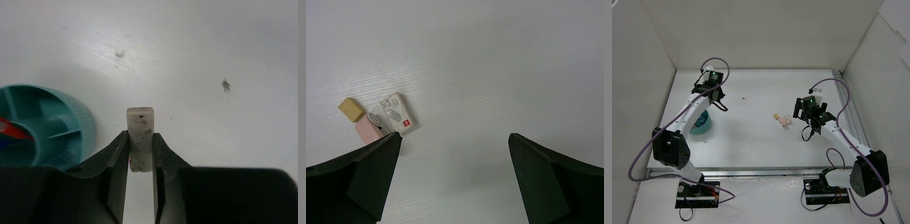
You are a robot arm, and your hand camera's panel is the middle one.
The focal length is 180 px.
Is the gap between the fingertips and the tan eraser located at x=351, y=109 smaller than 0.24m? True or false?
=> true
Depth to the pink eraser located at x=368, y=132, please. I need it in m.
=> 0.243m
For alignment with the white sleeved eraser located at x=398, y=113, is a rightward move of the end effector required? True or false?
=> false
What's the left-right separation from the fingertips to the pink eraser located at x=368, y=132 in m?
=> 0.114m to the left
How deep is the white sleeved eraser located at x=398, y=113 relative to the fingertips, in the gripper's pointing direction in m?
=> 0.085m
